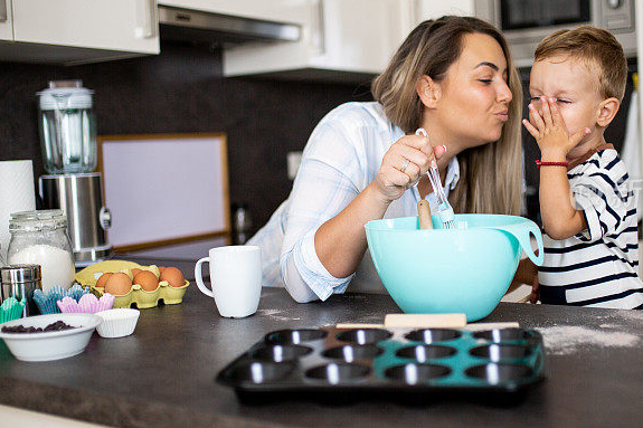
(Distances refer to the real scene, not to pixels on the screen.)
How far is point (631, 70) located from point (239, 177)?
54.6 inches

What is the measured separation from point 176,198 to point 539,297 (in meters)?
1.35

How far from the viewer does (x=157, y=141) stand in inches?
94.9

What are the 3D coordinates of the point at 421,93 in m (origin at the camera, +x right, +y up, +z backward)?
(0.21, 0.26, -1.61)

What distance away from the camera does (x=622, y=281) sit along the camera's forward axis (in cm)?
139

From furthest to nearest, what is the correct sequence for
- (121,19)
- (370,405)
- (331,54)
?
(331,54) → (121,19) → (370,405)

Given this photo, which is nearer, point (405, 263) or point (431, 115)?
point (405, 263)

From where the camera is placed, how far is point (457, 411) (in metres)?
0.70

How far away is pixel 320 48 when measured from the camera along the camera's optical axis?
2.44 metres

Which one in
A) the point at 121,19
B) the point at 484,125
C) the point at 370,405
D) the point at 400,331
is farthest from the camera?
the point at 121,19

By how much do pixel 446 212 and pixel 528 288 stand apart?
49.6 inches

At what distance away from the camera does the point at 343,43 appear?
2544 mm

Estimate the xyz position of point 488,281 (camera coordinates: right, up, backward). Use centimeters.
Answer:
(22, -9, -101)

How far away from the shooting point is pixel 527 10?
2623mm

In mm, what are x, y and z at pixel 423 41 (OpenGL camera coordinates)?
(216, 367, -1596)

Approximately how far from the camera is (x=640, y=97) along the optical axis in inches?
91.5

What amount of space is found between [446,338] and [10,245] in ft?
2.69

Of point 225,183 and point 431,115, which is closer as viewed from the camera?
point 431,115

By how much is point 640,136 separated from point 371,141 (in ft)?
3.96

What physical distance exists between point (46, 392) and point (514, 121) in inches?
44.6

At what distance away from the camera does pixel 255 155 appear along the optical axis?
279cm

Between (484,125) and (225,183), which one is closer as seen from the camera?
(484,125)

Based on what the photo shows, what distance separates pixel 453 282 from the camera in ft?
3.29
